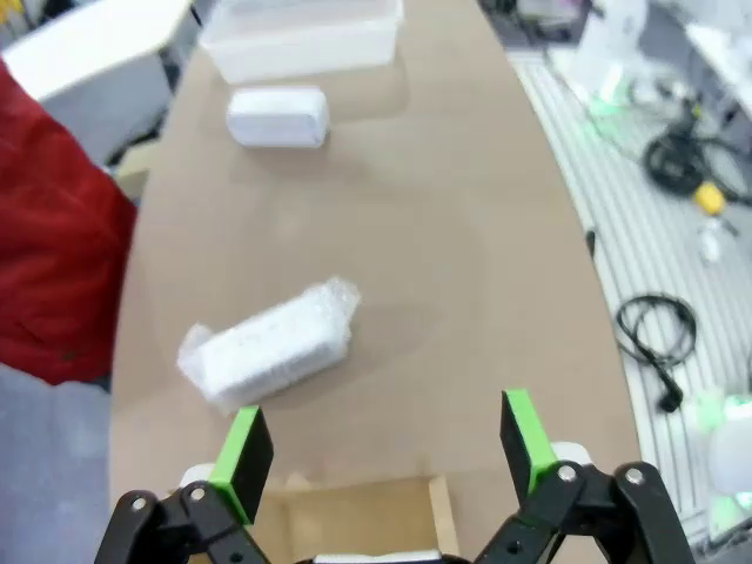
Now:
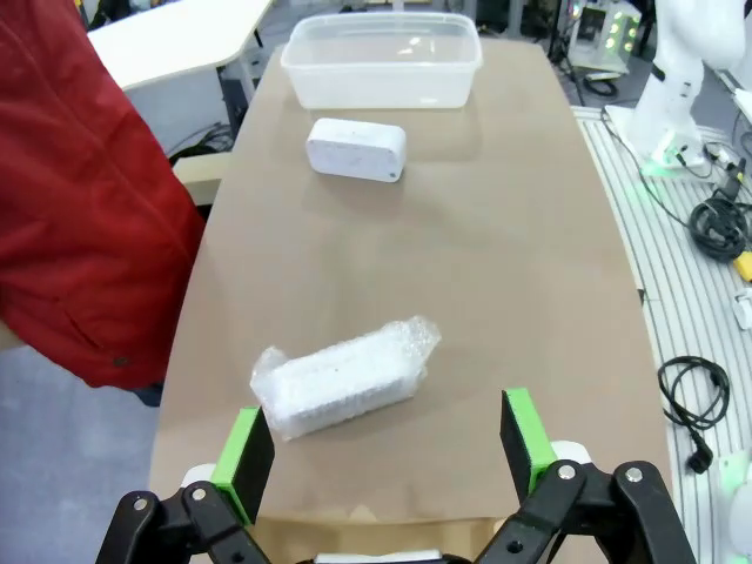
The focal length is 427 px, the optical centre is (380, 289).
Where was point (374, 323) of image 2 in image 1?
[304, 289]
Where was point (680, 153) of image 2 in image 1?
[629, 90]
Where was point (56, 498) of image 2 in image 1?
[53, 506]
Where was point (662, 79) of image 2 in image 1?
[602, 17]
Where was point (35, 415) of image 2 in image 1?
[23, 426]
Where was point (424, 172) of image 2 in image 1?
[350, 132]
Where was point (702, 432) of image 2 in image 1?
[670, 371]
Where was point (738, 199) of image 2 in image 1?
[693, 133]
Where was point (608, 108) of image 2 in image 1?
[549, 51]
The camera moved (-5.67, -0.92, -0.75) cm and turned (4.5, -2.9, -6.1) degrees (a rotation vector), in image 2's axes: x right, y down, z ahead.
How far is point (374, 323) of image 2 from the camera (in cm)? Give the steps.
Same point in image 1: (304, 289)
Lens distortion: small
Without the rotation = (304, 289) rotated by (-4.5, 2.9, 6.1) degrees = (325, 316)
Shift in x = 325 - 374 = -49 px
Pixels from centre = 325 - 380 = -55 px
Depth = (focal length · move right - pixels from centre · move ahead) / shift = (427 · (-5.67) - (-55) · (-0.75)) / (-49) = (-2421.09 - 41.25) / (-49) = -2462.34 / (-49) = 50.3 cm
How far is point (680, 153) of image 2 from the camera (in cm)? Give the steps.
Same point in image 1: (629, 90)
Lens distortion: too large to triangulate
Depth by eye ≈ 75.5 cm
